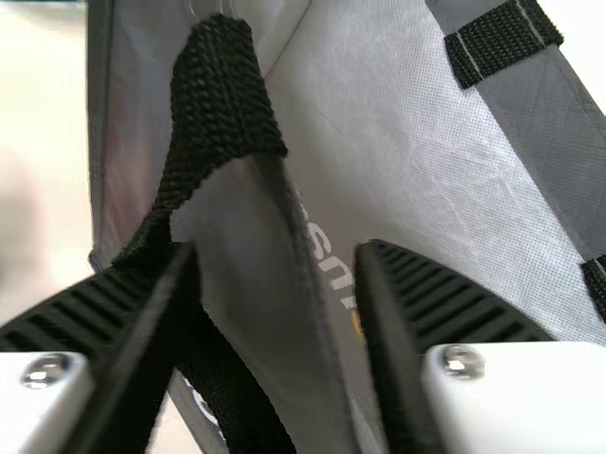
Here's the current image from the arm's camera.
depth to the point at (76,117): 46.1 centimeters.
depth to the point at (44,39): 48.0 centimeters.
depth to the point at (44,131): 44.1 centimeters.
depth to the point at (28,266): 39.1 centimeters.
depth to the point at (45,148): 43.6 centimeters.
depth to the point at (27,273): 38.9 centimeters.
